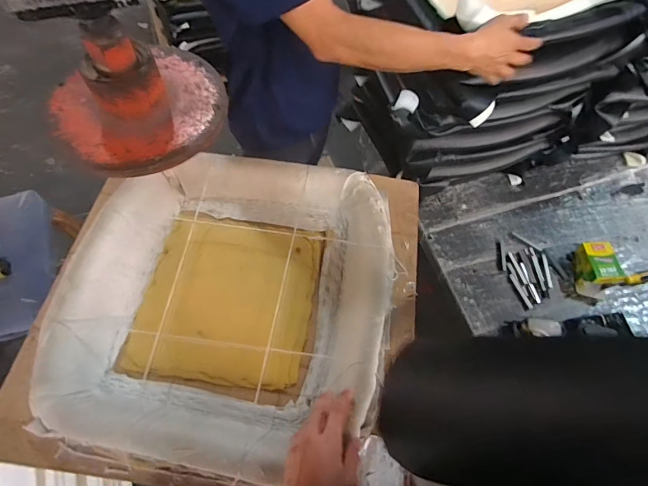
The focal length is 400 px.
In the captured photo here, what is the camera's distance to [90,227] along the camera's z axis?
2.391 feet

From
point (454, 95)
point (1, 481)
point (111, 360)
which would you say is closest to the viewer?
point (111, 360)

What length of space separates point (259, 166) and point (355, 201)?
206 millimetres

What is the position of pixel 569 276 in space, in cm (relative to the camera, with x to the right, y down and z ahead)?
(68.2, 9.4, 107.8)

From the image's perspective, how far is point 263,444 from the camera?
57.9 centimetres

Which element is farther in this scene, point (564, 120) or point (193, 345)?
point (564, 120)

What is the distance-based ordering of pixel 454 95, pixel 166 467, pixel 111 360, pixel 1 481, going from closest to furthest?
pixel 166 467, pixel 111 360, pixel 454 95, pixel 1 481

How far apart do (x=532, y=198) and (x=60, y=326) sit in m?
1.245

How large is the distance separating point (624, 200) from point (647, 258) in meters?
0.197

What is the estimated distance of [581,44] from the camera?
0.822 m

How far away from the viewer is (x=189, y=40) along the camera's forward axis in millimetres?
2132

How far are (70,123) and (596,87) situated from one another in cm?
112.5

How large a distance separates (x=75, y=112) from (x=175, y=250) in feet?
1.506

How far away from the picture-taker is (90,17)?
0.270 metres

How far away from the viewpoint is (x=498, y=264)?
1.106 metres

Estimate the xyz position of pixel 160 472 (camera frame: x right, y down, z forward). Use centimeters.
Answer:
(-24.3, 34.2, 59.5)

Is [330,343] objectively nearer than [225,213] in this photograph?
Yes

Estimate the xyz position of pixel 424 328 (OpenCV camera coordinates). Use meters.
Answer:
(0.273, 0.231, 1.062)

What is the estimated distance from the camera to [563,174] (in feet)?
4.114

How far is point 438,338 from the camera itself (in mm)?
1042

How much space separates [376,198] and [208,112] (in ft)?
1.566

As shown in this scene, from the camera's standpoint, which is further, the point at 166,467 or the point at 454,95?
the point at 454,95

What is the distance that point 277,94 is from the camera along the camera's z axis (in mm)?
851
